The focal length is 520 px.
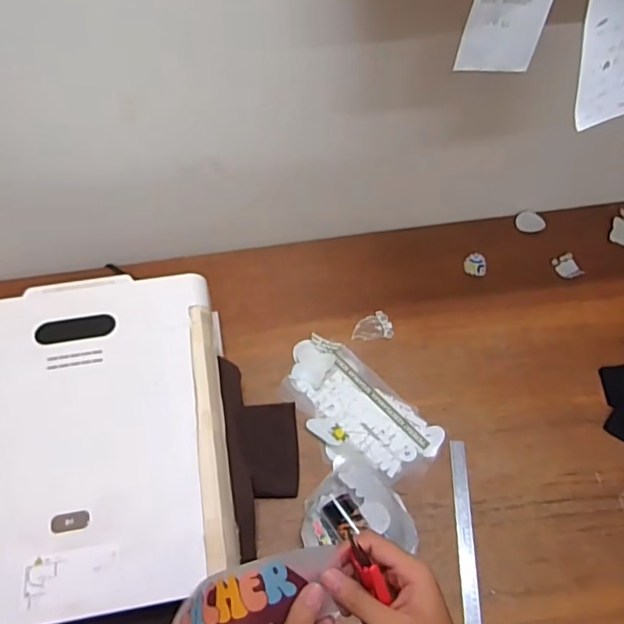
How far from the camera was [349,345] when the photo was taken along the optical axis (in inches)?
40.46

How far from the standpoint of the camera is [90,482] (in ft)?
2.244

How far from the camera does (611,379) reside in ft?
3.184

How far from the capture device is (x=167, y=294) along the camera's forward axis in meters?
0.862

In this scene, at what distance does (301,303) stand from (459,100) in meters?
0.480

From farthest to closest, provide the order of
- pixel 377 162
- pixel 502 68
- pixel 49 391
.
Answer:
pixel 377 162 → pixel 49 391 → pixel 502 68

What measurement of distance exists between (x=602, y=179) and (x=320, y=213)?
64.4cm

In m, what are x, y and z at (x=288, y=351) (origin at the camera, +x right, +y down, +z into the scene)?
(-0.046, 0.079, 1.008)

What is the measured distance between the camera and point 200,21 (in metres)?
0.972

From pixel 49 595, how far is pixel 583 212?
4.176ft

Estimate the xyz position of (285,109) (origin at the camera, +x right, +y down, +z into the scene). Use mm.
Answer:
(-50, -372, 1034)

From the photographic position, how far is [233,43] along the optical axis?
3.252 ft

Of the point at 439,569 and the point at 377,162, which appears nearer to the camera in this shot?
the point at 439,569

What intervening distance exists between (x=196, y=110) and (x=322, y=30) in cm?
28.3

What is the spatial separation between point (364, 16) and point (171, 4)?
32.8cm

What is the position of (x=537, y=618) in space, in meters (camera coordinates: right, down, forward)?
(0.351, 0.475, 0.748)

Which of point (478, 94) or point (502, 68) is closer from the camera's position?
point (502, 68)

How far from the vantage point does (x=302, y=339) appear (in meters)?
1.019

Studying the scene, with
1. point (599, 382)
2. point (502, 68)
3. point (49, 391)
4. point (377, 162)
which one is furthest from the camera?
point (377, 162)

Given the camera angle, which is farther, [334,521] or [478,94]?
[478,94]

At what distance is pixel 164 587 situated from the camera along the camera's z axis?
620 mm

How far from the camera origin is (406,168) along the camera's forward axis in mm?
1111

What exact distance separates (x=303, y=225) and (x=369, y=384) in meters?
0.399
